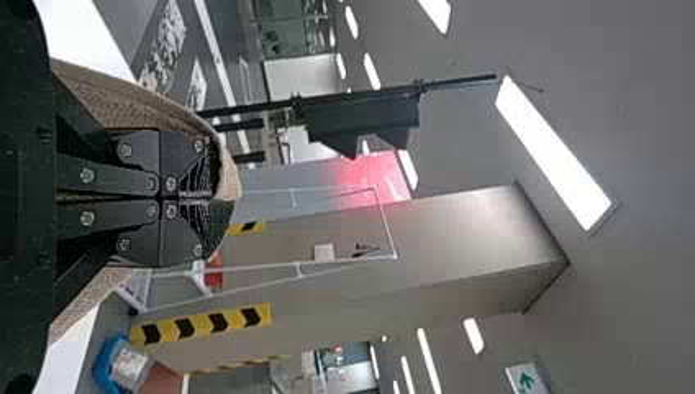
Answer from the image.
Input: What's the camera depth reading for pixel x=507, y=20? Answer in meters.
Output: approximately 2.64 m
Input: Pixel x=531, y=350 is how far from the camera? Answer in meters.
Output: approximately 2.86 m
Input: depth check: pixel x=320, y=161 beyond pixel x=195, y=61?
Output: nope
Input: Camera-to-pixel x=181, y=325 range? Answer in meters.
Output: approximately 2.07 m
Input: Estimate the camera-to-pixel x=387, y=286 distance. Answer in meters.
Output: approximately 2.20 m
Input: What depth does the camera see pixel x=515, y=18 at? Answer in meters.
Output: approximately 2.54 m
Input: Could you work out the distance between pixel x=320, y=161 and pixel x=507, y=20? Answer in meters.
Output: approximately 1.79 m
